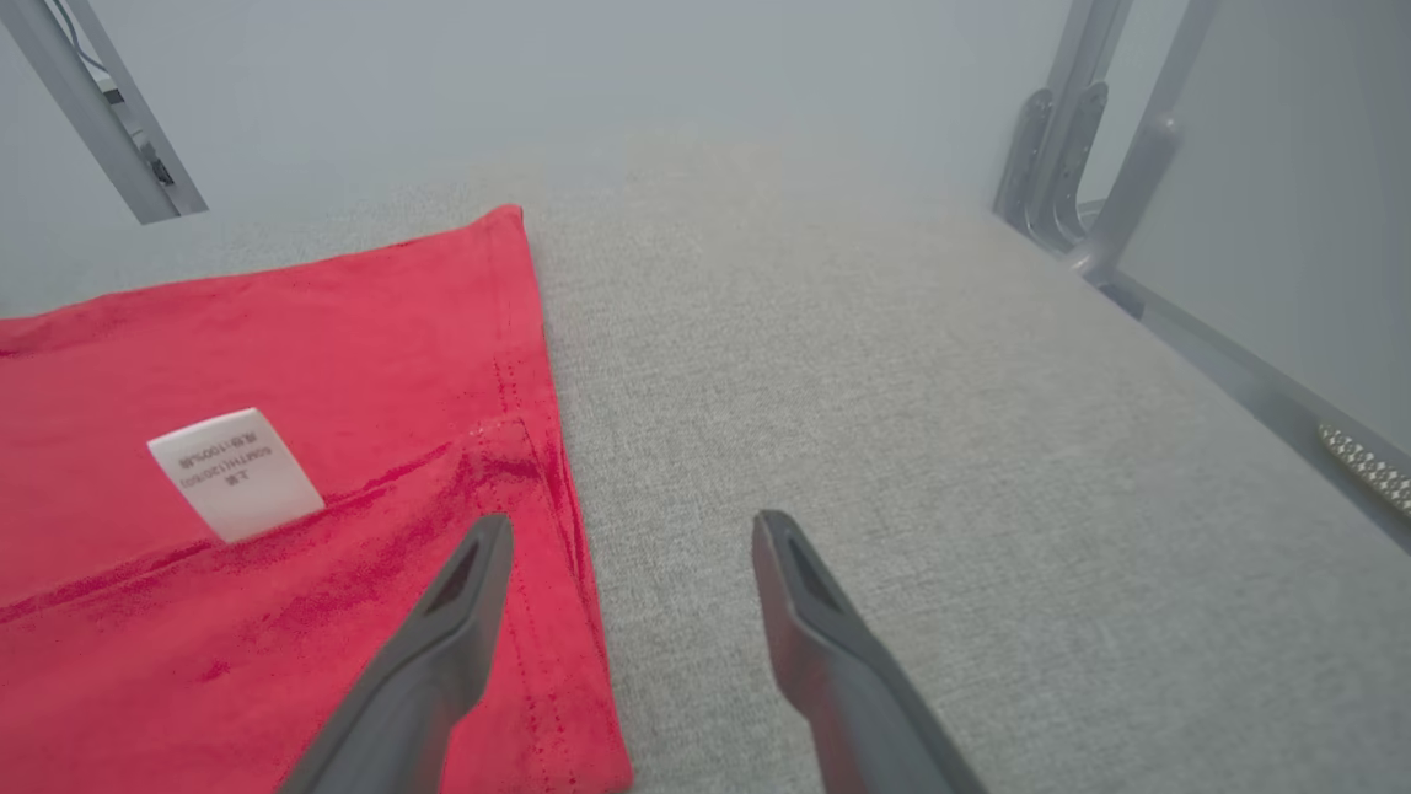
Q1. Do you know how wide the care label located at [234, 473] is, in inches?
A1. 1.0

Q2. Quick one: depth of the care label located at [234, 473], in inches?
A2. 5.6

